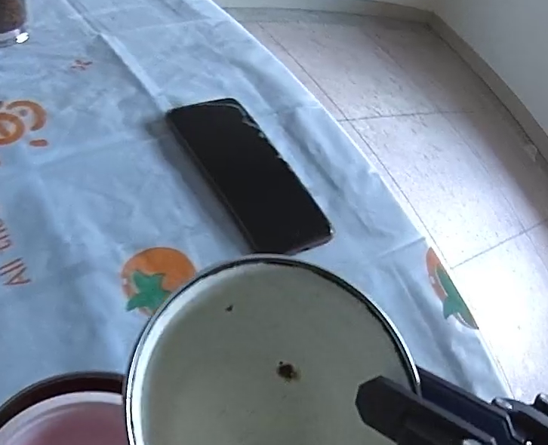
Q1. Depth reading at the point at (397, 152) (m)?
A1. 1.959

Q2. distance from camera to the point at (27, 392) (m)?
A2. 0.174

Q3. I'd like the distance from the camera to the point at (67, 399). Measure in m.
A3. 0.182

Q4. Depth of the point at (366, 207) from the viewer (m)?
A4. 0.416

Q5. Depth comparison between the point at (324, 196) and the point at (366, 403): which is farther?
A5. point at (324, 196)

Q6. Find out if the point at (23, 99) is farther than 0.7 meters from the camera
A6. no

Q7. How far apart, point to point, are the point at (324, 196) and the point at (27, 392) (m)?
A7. 0.292

